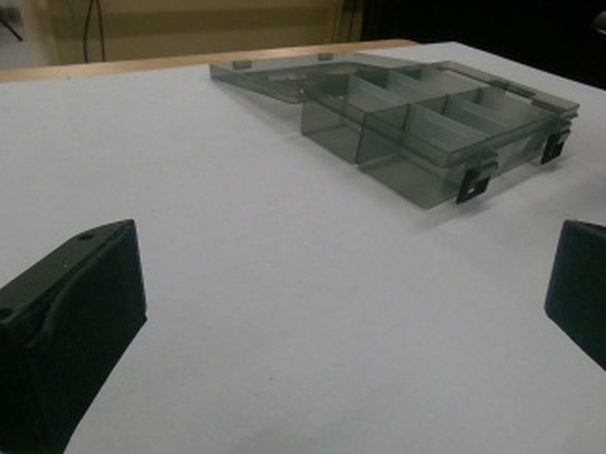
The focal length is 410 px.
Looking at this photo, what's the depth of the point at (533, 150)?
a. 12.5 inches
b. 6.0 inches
a.

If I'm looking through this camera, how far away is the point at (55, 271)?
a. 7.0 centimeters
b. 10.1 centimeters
a.

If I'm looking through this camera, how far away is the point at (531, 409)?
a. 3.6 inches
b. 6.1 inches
b.

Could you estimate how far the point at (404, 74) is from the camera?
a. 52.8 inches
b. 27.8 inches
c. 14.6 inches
c.

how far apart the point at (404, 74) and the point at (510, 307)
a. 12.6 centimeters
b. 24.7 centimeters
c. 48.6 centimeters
b.

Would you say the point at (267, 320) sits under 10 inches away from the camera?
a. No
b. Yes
b.

